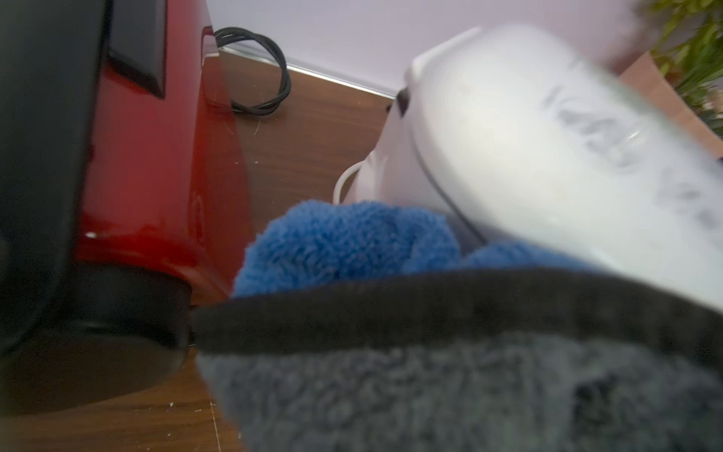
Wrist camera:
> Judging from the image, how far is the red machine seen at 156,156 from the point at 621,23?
62.8 cm
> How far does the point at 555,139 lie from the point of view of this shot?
6.3 cm
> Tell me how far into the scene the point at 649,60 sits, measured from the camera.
36.2 cm
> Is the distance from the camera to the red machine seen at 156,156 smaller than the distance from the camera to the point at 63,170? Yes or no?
No
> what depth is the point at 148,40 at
9.3 cm
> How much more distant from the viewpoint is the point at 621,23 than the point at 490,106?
32.5 cm
